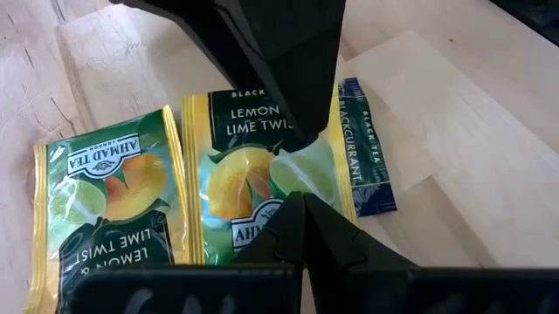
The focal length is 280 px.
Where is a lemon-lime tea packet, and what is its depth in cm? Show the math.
Location: (111, 221)
Endpoints: (33, 235), (184, 189)
Apparent span = sqrt((184 - 33)^2 + (235 - 189)^2) = 158 px
Actual span: about 6.4 cm
Depth = focal length * actual span / apparent span = 280 * 6.4 / 158 = 11.3 cm
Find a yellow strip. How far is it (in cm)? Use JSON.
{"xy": [171, 133], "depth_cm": 12.1}
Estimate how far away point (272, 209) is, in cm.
10.2
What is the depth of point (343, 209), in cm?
10.2
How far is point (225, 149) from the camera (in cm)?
11.1
